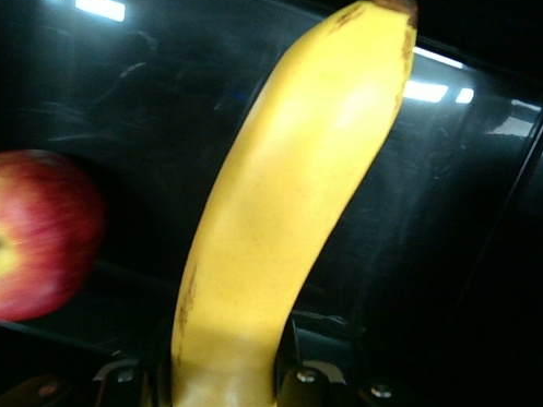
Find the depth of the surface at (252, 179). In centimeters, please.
11.1 centimeters
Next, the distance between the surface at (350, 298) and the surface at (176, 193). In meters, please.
0.115 meters
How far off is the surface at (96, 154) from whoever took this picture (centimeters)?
21.3 centimeters
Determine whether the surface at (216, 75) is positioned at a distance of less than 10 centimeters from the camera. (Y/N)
N
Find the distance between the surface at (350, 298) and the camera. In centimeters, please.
24.6 centimeters
